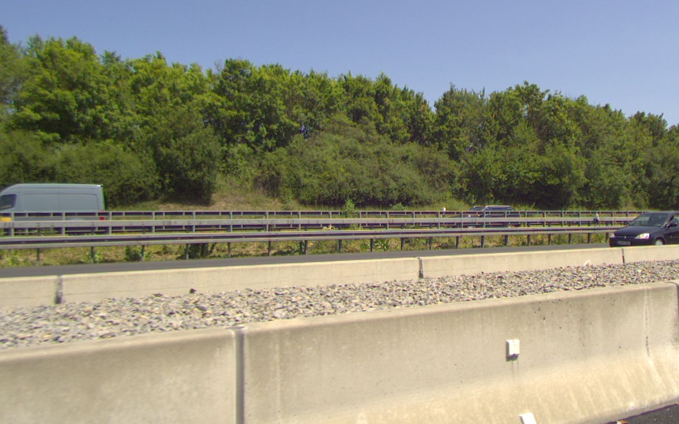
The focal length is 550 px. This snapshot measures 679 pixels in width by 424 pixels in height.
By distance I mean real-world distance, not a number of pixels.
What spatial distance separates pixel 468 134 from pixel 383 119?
13081 mm

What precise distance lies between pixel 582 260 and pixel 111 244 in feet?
52.3

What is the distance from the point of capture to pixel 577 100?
6103 centimetres

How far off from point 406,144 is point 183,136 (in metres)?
19.7

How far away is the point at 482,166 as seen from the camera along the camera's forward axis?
4850 cm

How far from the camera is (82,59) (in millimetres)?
38273

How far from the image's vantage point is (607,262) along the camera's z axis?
6.93 metres

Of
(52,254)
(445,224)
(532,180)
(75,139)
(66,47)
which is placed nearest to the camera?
(52,254)

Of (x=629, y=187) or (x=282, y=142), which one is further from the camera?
(x=629, y=187)

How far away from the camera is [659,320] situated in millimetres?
4063

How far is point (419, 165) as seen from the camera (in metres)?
48.6

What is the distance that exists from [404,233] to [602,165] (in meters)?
40.8

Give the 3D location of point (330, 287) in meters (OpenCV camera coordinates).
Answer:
(-0.07, 0.68, 5.16)

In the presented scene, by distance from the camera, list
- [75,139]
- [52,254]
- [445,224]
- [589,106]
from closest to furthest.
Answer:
[52,254], [445,224], [75,139], [589,106]

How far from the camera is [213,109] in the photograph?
42.0 m

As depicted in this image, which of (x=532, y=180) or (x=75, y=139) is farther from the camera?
(x=532, y=180)

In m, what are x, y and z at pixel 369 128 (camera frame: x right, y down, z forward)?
(2.69, -7.12, 48.32)

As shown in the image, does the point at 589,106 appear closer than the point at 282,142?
No

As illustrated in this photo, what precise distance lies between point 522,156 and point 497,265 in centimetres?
4655

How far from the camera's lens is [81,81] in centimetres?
3776

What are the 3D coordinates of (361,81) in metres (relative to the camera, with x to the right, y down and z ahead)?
(2.15, -12.06, 52.09)

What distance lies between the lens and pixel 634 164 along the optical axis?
59595mm

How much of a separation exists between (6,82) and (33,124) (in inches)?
214
